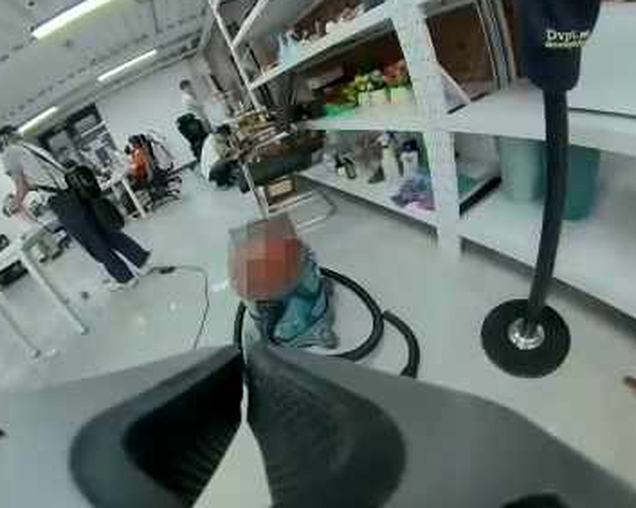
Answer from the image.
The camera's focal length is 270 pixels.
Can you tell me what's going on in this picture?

A gripper points into a bright workshop-like room with a teal machine and a black hose on the floor, white shelves holding various items on the right, and several people around tables in the background.

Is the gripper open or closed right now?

The gripper looks closed or nearly closed, with its tips together.

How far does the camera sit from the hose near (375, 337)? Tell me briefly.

The hose near (375, 337) has a depth from the camera of 0.96 m.

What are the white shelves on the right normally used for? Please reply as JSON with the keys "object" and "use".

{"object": "white shelves", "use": "storing and displaying items"}

